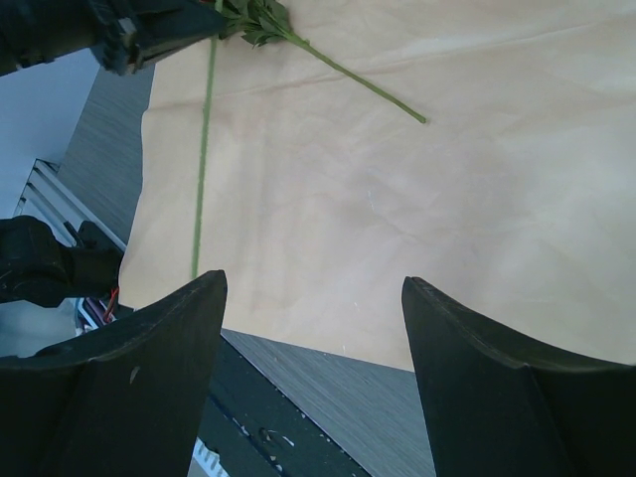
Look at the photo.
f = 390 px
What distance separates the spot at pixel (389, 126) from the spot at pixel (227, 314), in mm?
248
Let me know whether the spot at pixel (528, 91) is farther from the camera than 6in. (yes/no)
Yes
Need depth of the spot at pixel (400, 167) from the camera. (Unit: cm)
33.6
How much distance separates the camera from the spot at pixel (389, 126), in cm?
34.6
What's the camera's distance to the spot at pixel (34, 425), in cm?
5.5
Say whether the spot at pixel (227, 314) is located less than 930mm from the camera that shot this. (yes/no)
Yes
